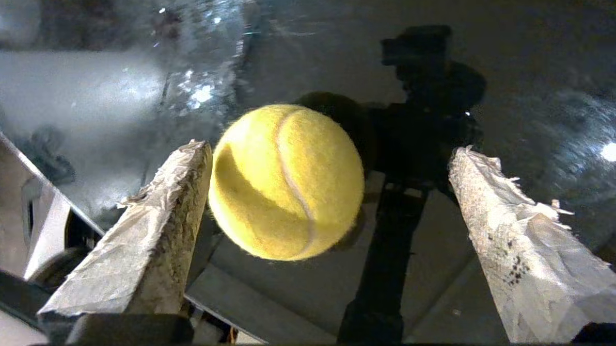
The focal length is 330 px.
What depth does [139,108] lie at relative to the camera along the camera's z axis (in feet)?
0.66

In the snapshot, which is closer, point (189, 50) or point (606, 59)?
point (606, 59)

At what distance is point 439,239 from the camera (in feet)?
0.55

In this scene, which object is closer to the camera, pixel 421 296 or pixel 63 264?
pixel 421 296

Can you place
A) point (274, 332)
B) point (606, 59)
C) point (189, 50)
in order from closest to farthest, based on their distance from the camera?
point (606, 59)
point (189, 50)
point (274, 332)

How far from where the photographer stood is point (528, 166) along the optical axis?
0.489 feet

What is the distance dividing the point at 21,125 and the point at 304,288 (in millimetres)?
228

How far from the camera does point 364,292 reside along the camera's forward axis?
0.19 m

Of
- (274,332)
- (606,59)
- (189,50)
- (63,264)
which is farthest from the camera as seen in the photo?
(63,264)

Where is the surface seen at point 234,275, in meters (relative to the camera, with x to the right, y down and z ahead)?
(-0.047, 0.066, 0.213)

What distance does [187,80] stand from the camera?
0.607 feet

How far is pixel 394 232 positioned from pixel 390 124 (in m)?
0.06

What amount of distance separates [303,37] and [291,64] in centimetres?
1.4

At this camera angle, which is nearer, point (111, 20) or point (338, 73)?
point (338, 73)

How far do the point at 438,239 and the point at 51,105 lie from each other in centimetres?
25.5

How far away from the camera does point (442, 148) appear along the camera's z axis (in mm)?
157

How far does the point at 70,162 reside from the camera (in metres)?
0.23

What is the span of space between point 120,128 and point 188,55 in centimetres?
7.0

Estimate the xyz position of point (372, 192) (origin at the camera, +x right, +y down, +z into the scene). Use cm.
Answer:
(3.3, 1.0, 17.3)

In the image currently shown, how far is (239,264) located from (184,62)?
12.5 centimetres

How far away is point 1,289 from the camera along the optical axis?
1.171ft

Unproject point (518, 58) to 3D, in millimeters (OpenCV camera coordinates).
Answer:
(87, -47, 138)

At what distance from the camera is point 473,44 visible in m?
0.14
